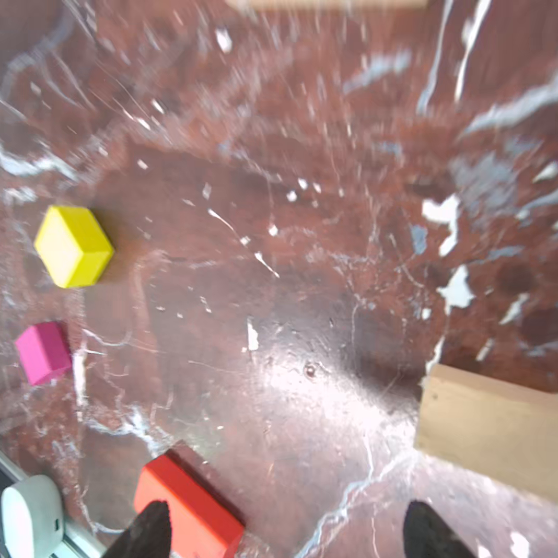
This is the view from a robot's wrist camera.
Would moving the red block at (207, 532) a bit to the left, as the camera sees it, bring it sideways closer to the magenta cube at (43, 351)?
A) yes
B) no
A)
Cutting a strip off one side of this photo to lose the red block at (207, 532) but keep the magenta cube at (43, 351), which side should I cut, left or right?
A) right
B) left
A)
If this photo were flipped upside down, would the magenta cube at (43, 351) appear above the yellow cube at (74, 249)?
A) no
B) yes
B)
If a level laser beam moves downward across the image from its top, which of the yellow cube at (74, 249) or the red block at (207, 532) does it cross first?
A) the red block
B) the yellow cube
B)
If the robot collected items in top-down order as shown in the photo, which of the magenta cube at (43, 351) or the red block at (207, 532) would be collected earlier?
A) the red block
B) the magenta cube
B)
